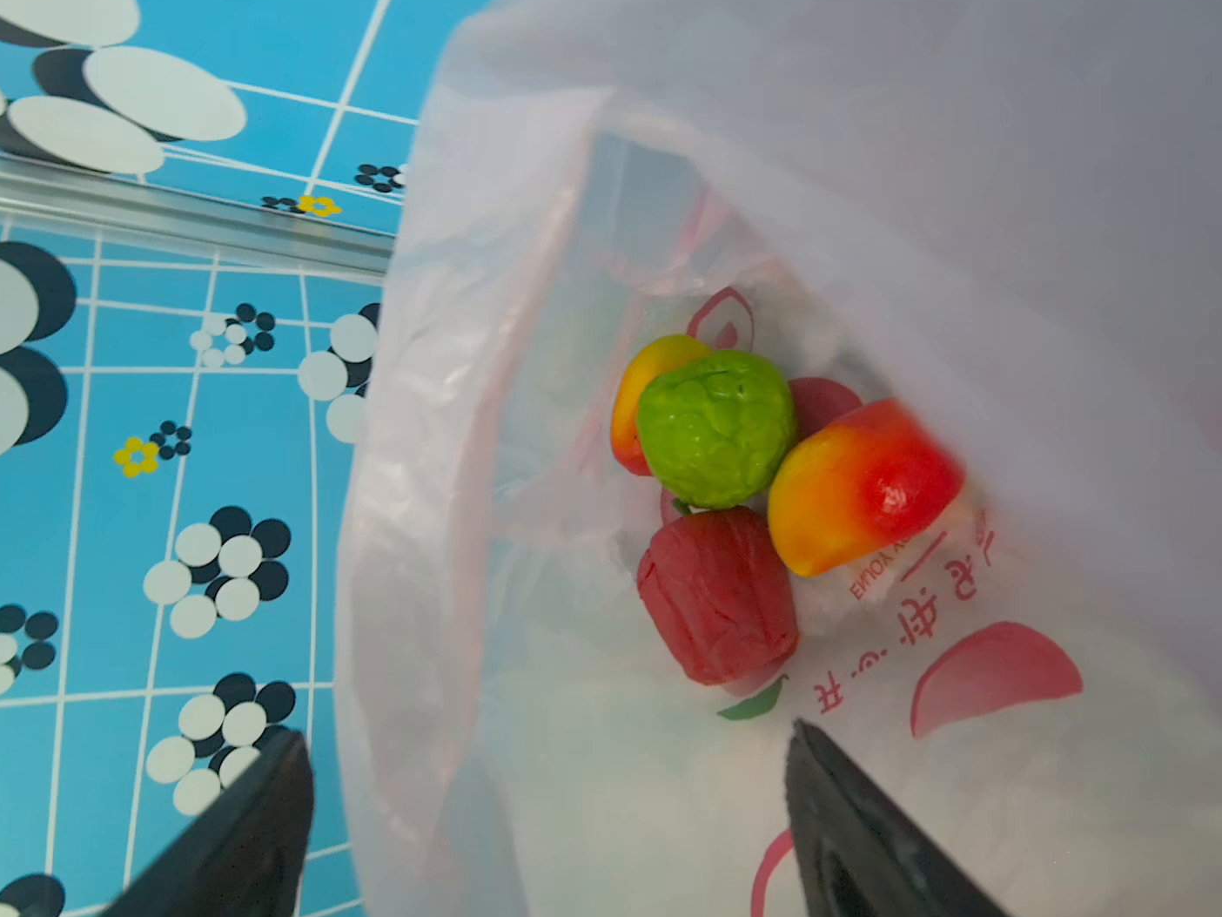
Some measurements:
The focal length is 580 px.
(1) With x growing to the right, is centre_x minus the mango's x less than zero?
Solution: yes
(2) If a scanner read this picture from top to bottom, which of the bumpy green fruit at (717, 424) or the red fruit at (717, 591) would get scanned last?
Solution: the red fruit
